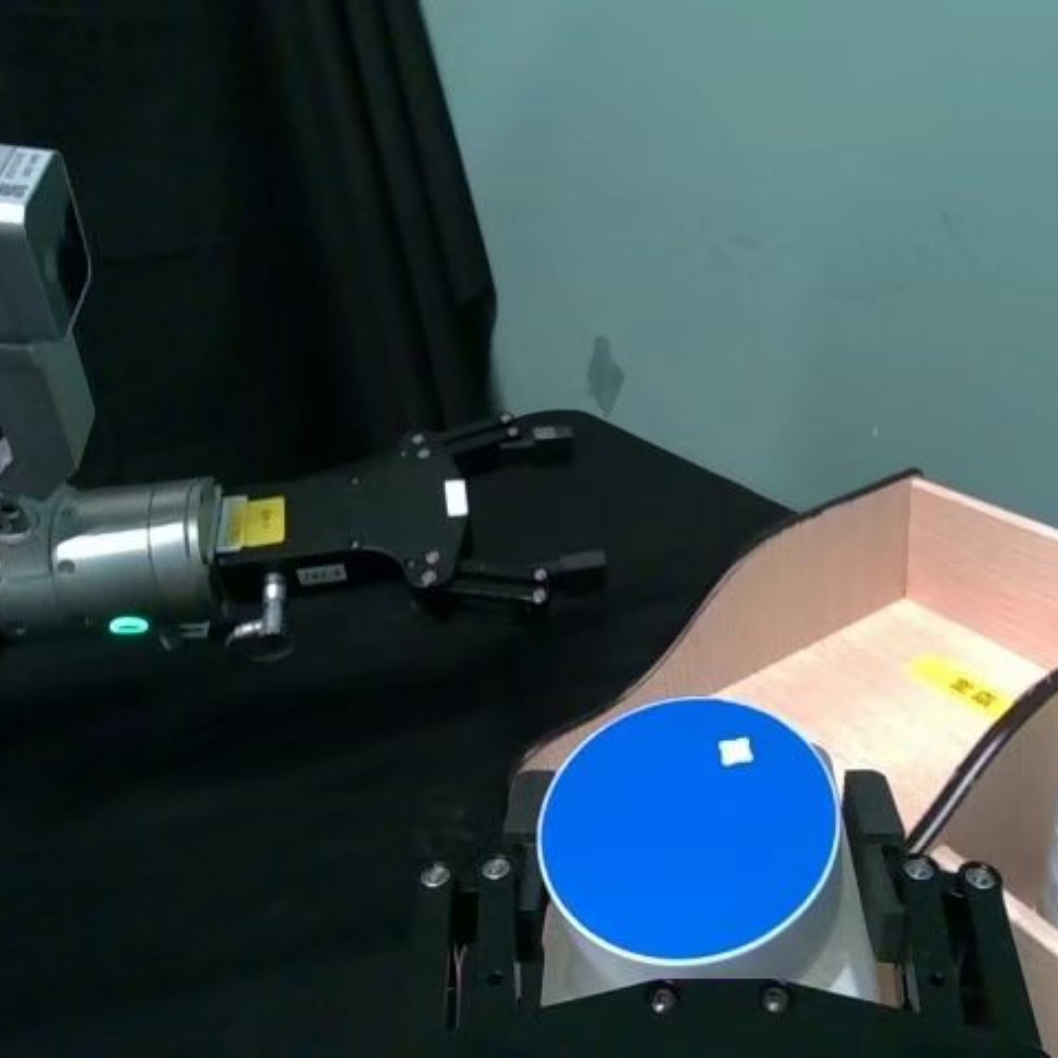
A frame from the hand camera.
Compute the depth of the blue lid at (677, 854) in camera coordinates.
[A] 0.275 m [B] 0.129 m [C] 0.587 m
B
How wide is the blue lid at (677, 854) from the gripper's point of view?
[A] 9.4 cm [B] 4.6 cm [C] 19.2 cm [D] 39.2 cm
B
